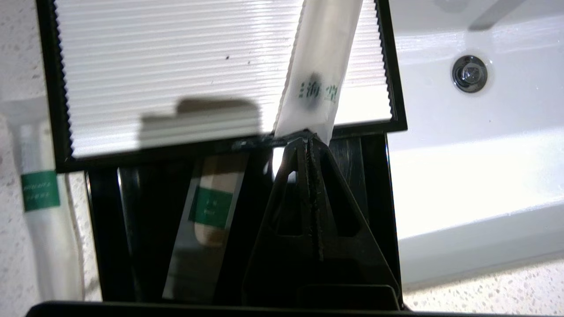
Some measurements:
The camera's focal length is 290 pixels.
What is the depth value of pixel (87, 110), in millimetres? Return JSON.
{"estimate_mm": 172}

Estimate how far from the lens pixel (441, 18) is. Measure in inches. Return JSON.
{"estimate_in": 15}

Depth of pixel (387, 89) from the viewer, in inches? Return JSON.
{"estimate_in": 8}

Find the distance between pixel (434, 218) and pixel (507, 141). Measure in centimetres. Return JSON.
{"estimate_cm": 17}

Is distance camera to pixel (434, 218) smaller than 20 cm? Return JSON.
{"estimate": false}

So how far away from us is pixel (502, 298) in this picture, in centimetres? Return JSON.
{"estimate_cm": 26}

